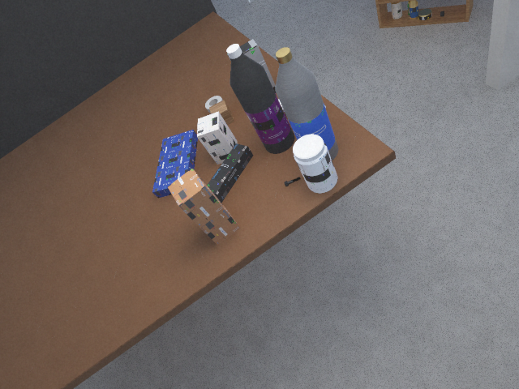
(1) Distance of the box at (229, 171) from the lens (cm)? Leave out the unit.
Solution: 101.0
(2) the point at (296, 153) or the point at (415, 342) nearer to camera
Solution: point at (296, 153)
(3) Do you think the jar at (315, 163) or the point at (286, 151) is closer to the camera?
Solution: jar at (315, 163)
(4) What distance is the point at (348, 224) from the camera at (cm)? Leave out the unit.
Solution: 191.3
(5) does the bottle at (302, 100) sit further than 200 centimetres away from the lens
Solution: No.
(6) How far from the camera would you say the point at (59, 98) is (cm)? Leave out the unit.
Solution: 160.3
